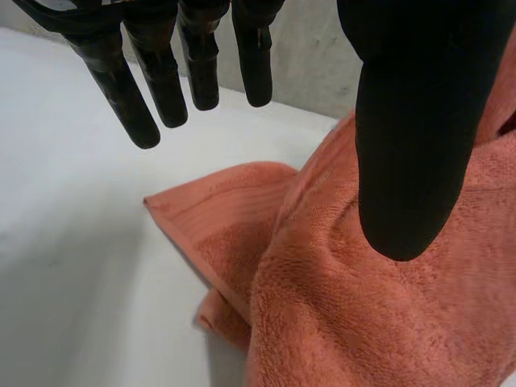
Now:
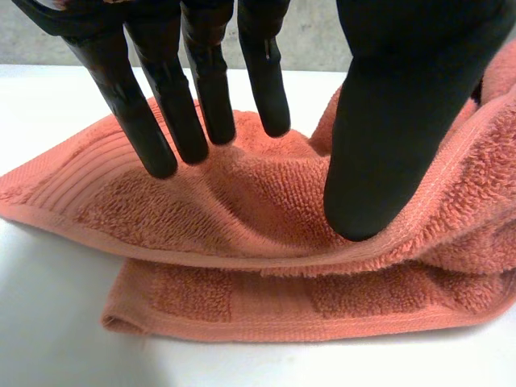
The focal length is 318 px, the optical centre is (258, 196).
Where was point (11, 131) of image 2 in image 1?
[165, 149]
